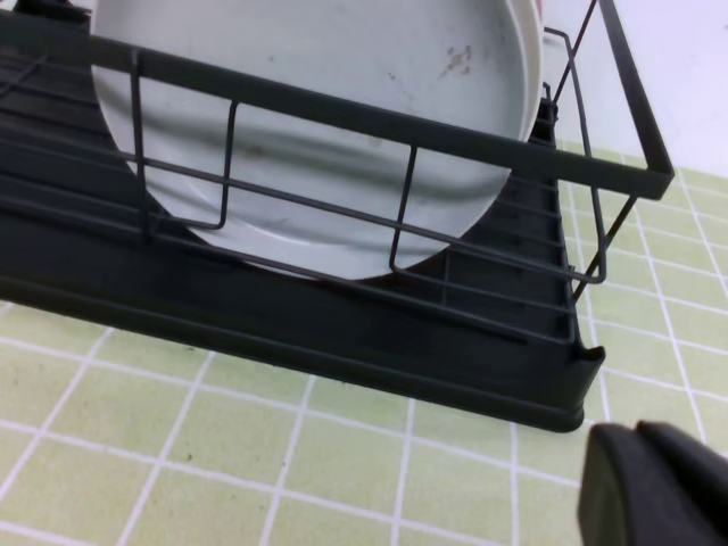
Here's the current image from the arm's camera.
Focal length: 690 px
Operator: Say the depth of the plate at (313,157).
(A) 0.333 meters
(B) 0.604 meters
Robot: A
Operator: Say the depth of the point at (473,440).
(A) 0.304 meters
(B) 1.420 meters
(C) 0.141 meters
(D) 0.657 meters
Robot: A
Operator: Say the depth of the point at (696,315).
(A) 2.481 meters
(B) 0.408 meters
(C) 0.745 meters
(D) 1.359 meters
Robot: B
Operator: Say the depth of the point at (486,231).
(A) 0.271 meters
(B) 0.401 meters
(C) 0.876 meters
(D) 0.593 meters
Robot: B
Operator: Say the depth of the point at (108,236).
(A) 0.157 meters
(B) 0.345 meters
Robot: B
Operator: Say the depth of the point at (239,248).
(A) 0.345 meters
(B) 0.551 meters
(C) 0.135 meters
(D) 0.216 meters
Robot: A
